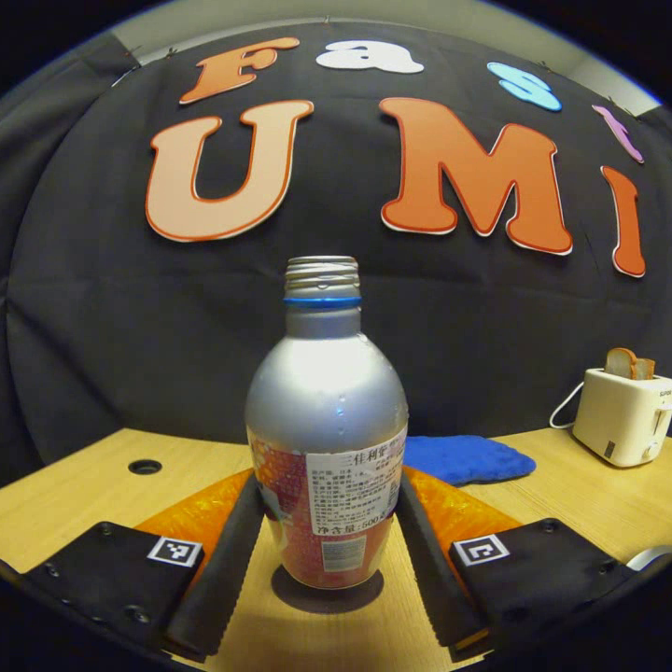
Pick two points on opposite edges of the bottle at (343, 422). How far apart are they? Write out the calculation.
Real span ≈ 5.6 cm
Edge pixels: (245, 422), (407, 422)
Span in pixels = 407 - 245 = 162 px
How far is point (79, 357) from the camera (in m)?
0.461
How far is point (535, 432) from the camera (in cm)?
46.9
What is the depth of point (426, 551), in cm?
6.8
